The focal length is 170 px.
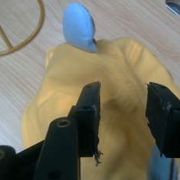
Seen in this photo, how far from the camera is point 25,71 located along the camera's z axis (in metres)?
0.256

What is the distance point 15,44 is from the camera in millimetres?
270

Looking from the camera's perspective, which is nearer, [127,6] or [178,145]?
[178,145]

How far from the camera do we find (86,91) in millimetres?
94

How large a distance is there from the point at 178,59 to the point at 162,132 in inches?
9.46

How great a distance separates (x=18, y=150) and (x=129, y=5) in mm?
295

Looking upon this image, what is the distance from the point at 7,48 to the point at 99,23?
0.151m

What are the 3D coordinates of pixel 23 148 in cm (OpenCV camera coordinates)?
(-8.1, 7.3, 22.0)

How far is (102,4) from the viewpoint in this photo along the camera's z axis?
30.6cm

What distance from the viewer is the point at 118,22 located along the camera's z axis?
29.4 centimetres

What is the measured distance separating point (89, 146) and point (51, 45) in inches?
8.79

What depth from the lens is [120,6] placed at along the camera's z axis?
12.05 inches

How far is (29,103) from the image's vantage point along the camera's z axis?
236 millimetres

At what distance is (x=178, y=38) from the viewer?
0.289 meters

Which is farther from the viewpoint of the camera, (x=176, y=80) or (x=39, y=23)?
(x=39, y=23)

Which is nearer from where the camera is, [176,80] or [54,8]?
[176,80]

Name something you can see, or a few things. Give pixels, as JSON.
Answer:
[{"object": "blue ear", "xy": [78, 28]}, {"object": "hat", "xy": [59, 98]}]

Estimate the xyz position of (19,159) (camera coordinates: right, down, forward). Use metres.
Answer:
(-0.025, 0.025, 0.063)
